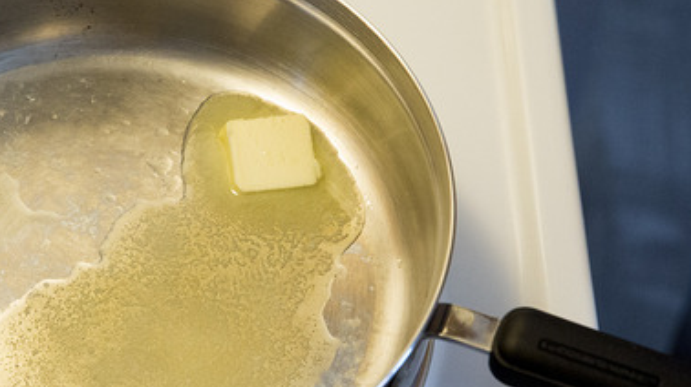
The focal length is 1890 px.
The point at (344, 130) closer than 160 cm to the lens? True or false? True
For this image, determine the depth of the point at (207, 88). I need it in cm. 76.2 cm
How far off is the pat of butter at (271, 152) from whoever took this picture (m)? 0.725 m
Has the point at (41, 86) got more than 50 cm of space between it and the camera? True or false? True
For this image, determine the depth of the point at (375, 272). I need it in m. 0.712 m
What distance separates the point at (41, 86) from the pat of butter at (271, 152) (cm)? 9.9 cm
